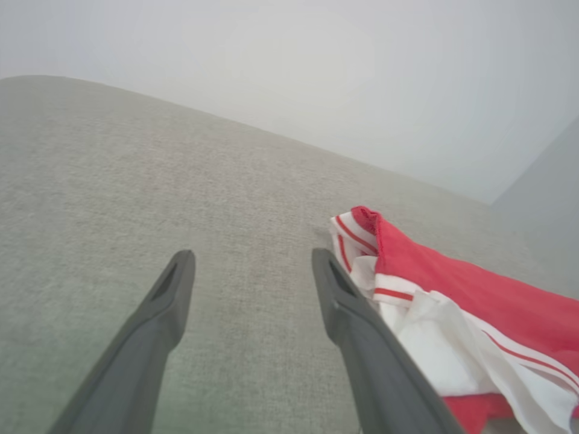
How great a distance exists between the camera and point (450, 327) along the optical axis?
0.183 metres

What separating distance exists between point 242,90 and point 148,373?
574 millimetres

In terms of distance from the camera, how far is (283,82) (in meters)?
0.556

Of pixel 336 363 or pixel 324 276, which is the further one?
pixel 336 363

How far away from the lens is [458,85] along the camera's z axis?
1.936ft

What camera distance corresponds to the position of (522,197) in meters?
0.771

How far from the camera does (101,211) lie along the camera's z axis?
19.9cm

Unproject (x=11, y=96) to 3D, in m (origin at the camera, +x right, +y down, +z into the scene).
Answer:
(-0.300, -0.131, 0.276)

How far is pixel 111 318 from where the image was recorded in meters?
0.152

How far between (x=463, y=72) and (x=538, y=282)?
1.386ft

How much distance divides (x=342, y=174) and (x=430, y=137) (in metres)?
0.398

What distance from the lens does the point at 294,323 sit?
190 mm

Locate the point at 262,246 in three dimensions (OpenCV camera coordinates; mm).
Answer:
(-21, 22, 226)

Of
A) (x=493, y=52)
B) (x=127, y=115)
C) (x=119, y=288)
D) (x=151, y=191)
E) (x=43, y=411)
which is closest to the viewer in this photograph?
(x=43, y=411)

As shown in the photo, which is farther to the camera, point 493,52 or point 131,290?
point 493,52

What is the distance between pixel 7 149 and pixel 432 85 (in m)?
0.663

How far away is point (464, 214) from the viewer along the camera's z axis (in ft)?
1.340
